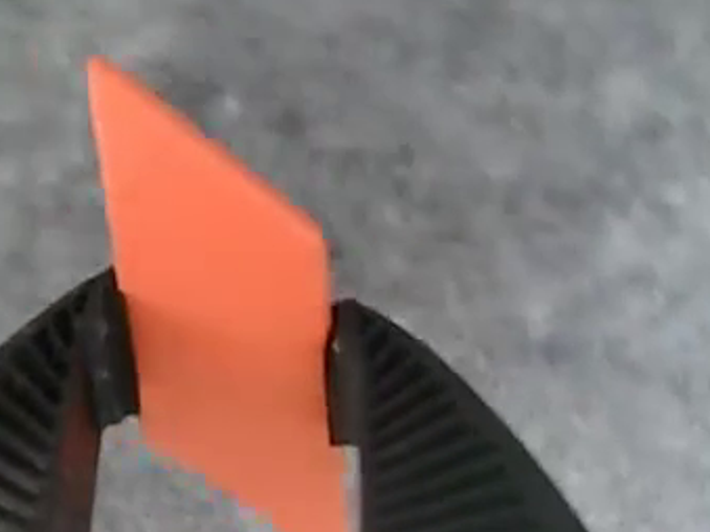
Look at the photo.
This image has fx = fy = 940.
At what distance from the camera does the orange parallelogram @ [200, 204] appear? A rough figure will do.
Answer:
118 mm
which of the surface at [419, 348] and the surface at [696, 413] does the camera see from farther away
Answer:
the surface at [696, 413]
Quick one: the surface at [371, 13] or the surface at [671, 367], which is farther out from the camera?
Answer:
the surface at [671, 367]
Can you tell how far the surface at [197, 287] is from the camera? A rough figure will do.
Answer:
123 mm
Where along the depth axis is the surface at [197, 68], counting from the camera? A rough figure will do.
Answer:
130 mm
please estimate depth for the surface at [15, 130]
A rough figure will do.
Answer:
128 mm
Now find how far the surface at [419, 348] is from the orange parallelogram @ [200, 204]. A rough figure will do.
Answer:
33 mm
